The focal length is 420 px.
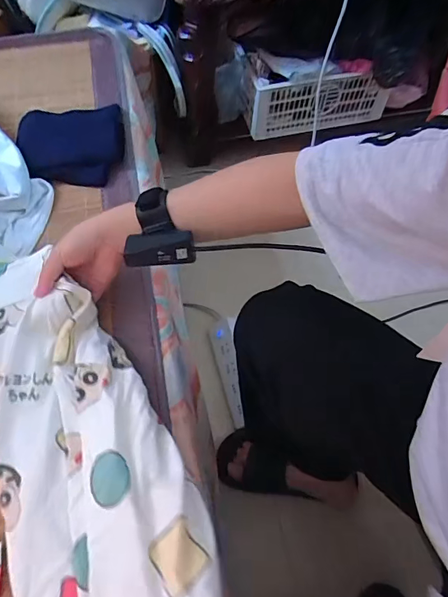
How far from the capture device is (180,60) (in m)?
0.90

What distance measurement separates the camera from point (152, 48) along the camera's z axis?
34.08 inches

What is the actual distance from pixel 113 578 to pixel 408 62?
3.878 feet

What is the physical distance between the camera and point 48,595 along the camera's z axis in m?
0.39

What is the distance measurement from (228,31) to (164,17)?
21.0 cm

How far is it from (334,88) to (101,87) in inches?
24.66

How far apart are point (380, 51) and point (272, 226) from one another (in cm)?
82.8

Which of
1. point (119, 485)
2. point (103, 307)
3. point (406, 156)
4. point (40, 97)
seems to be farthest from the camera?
point (40, 97)

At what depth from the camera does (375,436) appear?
0.49 m

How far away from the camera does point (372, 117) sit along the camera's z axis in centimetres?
117.0

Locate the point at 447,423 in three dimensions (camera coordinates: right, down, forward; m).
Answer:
(0.156, 0.087, 0.291)

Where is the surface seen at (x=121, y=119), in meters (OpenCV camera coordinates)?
(-0.166, -0.290, 0.675)

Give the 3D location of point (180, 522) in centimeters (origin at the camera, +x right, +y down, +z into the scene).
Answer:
(-4.0, 20.6, 38.4)

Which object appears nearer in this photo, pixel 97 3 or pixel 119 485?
pixel 119 485

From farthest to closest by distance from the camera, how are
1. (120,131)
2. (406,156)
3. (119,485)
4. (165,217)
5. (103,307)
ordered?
(120,131)
(103,307)
(165,217)
(119,485)
(406,156)

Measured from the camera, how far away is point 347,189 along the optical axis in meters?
0.34

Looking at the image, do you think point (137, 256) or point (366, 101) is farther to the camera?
point (366, 101)

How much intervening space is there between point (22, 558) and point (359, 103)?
119.2 centimetres

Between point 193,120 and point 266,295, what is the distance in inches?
28.39

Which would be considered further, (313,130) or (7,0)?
(313,130)

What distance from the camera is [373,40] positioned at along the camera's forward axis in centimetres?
97.9

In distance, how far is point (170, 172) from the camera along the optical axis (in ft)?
3.62

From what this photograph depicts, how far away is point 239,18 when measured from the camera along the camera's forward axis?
99.5 cm
